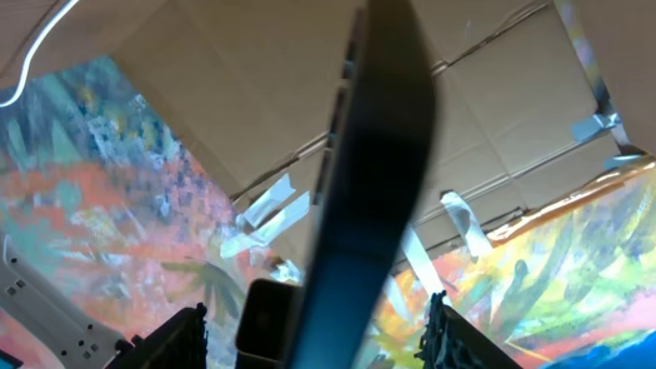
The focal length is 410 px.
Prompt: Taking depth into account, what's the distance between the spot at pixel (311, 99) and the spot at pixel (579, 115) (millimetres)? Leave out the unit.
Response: 566

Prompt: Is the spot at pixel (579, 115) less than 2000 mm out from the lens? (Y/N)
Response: Y

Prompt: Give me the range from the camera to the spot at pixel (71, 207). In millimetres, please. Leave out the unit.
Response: 1119

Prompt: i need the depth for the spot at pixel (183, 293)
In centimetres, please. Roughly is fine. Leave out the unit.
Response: 125

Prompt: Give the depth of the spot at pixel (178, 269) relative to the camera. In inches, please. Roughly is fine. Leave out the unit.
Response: 47

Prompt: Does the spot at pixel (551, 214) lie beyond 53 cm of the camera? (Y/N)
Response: Y

